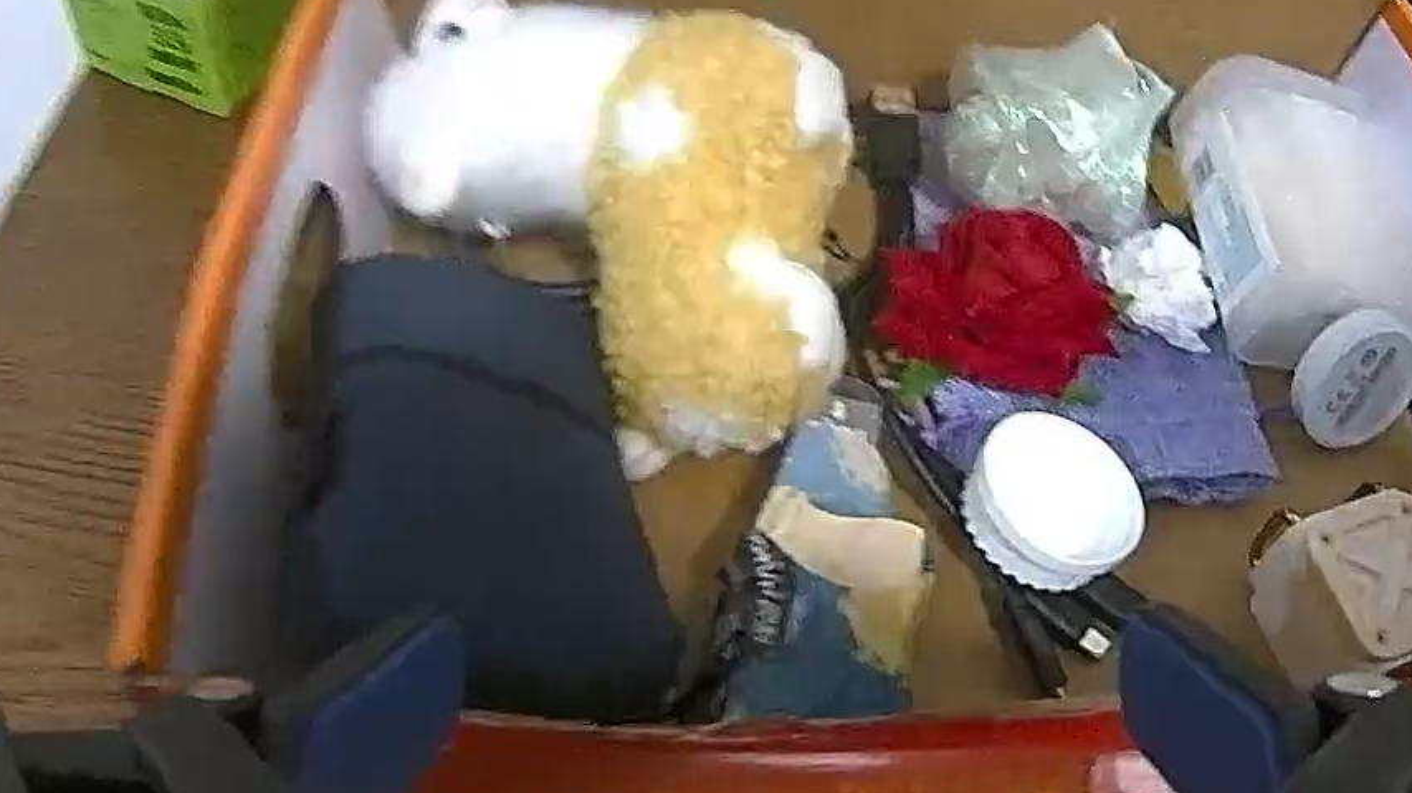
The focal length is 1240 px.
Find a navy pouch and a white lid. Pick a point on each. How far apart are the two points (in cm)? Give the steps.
Navy pouch: pixel (463, 455), depth ≈ 20.9 cm
White lid: pixel (1059, 496), depth ≈ 27.3 cm
Offset in the image plane ≈ 11.8 cm
Depth offset = 27.3 - 20.9 = 6.4 cm
Total distance = √(offset in the image plane² + depth offset²) = √(11.8² + 6.4²) = 13.4 cm
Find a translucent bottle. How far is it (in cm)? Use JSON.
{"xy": [1290, 223], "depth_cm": 32.0}
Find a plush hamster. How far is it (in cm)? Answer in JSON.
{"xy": [695, 207], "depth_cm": 26.8}
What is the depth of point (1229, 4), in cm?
36.5
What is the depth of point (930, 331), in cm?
30.3
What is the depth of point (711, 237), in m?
0.268
